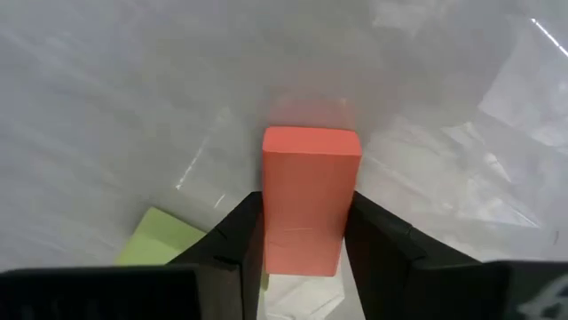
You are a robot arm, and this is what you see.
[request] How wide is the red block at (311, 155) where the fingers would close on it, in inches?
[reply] 1.1 in
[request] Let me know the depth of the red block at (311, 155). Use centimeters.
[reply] 8.4 cm
